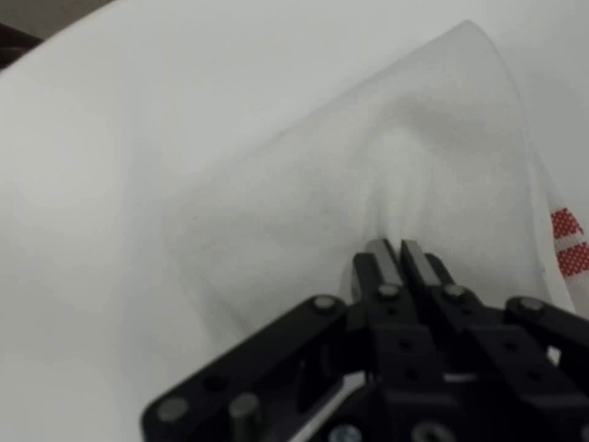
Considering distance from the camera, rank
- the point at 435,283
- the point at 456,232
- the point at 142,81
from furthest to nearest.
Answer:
the point at 142,81, the point at 456,232, the point at 435,283

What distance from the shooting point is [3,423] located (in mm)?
244

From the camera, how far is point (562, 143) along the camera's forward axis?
186 mm

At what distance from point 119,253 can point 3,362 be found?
0.294ft

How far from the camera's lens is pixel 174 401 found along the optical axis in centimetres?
8.6

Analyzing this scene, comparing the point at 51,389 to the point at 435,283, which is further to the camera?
the point at 51,389

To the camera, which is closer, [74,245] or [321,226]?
[321,226]

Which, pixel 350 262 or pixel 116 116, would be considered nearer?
pixel 350 262

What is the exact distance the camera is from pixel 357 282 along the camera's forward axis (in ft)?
0.48

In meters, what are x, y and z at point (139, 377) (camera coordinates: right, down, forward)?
(-0.077, 0.078, 0.228)

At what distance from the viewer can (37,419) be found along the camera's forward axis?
240 mm

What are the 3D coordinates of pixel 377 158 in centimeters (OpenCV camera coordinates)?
(3.2, -2.4, 17.3)

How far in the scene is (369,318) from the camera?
11.7 centimetres

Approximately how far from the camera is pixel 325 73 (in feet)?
0.67

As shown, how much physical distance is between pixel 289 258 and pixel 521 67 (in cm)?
12.8

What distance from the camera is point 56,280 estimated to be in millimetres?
236

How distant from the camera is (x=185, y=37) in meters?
0.22

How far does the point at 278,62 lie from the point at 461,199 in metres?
0.10

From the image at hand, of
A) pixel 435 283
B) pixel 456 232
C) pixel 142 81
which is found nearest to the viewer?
pixel 435 283

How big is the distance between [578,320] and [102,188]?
0.21m

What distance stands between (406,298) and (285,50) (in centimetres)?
13.5

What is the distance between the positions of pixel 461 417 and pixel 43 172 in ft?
0.76

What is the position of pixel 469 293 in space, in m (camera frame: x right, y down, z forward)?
(0.050, 0.021, 0.127)
